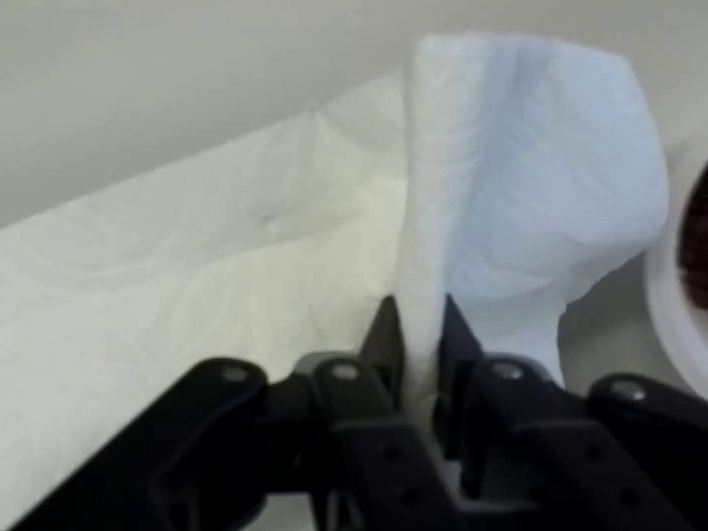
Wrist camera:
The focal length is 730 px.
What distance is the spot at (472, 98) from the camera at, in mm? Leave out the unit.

158

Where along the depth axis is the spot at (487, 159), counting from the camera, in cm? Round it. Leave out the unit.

17

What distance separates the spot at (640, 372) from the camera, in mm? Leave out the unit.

344

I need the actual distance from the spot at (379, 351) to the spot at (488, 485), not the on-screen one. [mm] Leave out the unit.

31

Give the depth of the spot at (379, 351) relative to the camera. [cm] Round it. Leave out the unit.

14

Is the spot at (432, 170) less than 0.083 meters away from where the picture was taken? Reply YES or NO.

NO

